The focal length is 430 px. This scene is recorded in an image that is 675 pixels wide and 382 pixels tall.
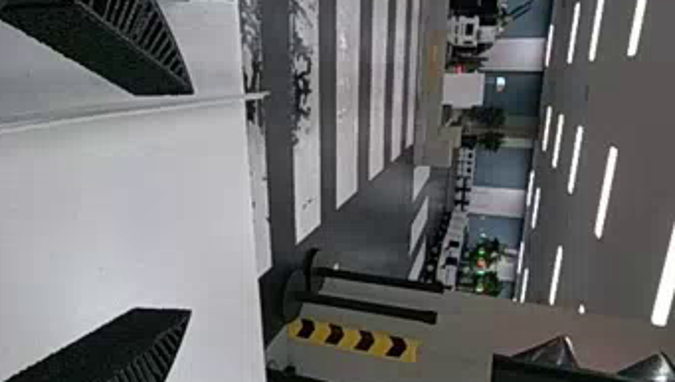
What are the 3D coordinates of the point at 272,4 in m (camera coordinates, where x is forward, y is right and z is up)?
(2.120, -0.318, 0.911)

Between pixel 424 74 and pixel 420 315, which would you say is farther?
pixel 424 74

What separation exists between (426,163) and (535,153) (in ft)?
25.727

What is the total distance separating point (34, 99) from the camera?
1.051ft

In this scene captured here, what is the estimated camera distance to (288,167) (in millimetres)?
2444

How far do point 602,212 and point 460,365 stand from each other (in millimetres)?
4479

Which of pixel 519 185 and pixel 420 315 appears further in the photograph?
pixel 519 185

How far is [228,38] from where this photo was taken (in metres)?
0.534

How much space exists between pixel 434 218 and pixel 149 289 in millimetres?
10253

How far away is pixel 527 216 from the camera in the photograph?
13.252 meters

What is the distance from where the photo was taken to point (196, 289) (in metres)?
0.519

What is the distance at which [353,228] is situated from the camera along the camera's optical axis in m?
3.833

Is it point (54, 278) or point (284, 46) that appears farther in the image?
point (284, 46)

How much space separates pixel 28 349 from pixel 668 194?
478.4cm

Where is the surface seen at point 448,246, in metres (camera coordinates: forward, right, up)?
(10.078, 2.620, -1.313)

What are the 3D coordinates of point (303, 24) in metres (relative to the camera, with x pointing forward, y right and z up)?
(2.475, -0.191, 0.950)

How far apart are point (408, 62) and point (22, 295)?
5.491 meters

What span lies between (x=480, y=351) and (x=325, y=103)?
1.806 meters

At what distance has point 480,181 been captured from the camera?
1381.5 cm

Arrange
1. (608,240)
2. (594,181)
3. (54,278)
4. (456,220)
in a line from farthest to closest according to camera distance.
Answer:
(456,220) → (594,181) → (608,240) → (54,278)

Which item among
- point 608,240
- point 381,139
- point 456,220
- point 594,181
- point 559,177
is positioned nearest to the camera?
point 381,139

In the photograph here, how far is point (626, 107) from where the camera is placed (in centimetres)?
530.5

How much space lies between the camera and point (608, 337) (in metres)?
2.507
